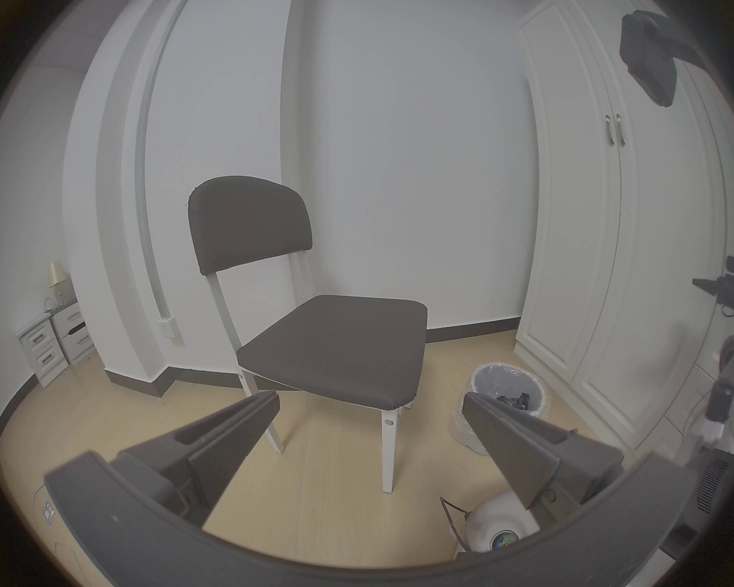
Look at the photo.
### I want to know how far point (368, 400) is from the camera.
28 centimetres

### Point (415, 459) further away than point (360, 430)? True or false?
false

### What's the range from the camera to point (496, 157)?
81 centimetres

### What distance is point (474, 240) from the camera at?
95 centimetres

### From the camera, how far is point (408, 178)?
83 centimetres

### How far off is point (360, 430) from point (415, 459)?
21 centimetres

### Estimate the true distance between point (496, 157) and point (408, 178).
50 centimetres

